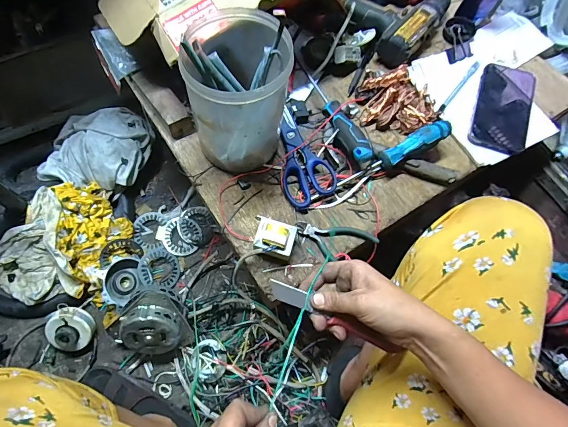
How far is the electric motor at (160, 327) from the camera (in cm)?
68.7
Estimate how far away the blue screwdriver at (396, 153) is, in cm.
51.1
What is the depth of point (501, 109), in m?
0.55
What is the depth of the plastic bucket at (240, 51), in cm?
47.9
